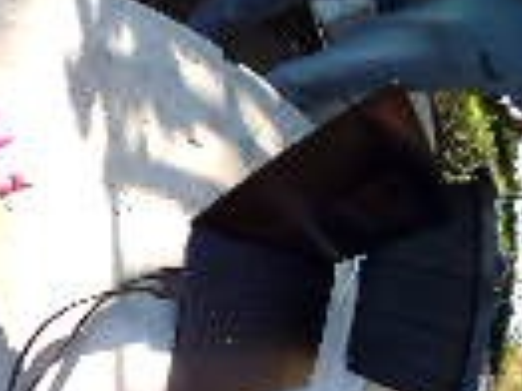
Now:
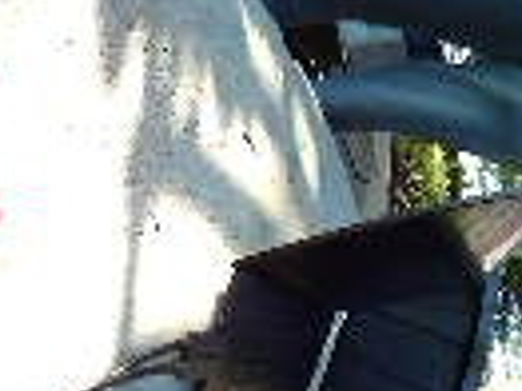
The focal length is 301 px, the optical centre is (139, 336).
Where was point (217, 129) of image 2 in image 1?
[162, 142]
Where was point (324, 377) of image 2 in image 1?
[352, 334]
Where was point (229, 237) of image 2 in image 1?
[187, 207]
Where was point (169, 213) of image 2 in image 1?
[136, 199]
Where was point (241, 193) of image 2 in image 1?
[193, 177]
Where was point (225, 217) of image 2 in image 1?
[181, 195]
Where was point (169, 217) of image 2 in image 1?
[137, 201]
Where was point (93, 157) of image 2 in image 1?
[83, 178]
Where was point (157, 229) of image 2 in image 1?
[129, 210]
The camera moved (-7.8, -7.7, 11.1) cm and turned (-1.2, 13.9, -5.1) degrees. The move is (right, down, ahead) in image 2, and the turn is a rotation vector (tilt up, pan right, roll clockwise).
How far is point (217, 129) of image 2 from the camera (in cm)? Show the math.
Match in image 1: (162, 142)
Lens distortion: too large to triangulate
Estimated depth ≈ 17.4 cm
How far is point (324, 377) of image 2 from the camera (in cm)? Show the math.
Match in image 1: (352, 334)
Lens distortion: too large to triangulate
Estimated depth ≈ 60.1 cm
